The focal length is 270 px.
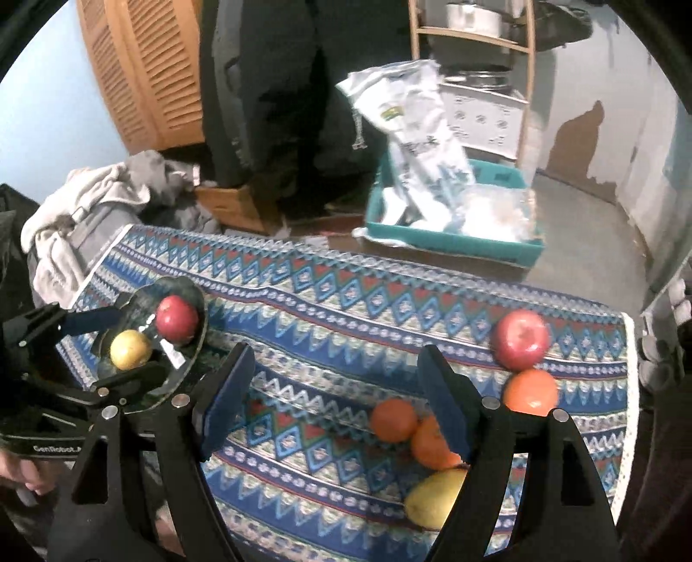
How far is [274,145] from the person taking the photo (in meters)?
0.52

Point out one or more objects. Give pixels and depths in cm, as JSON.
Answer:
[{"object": "orange", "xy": [530, 391], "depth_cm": 20.9}, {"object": "round red apple", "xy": [521, 340], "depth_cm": 23.8}]

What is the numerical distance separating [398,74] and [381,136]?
0.14 meters

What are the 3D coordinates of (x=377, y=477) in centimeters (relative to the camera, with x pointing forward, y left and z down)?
(22.6, -4.6, 21.3)

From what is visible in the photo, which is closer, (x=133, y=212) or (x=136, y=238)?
(x=136, y=238)

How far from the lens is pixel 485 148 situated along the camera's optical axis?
540mm

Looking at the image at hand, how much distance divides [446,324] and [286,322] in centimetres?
20.7

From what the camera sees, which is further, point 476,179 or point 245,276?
point 476,179

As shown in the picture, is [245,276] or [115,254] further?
[115,254]

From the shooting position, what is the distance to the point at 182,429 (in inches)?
2.28

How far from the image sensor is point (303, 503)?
0.682ft

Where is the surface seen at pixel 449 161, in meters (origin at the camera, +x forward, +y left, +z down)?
(0.503, -0.249, -0.256)

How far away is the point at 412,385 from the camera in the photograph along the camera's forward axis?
28.9cm

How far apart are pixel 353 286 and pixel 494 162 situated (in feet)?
1.76

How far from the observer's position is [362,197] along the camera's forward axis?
858 mm

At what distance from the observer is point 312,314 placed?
0.35 meters

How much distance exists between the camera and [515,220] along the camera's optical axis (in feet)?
1.35

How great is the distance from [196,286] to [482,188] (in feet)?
1.69
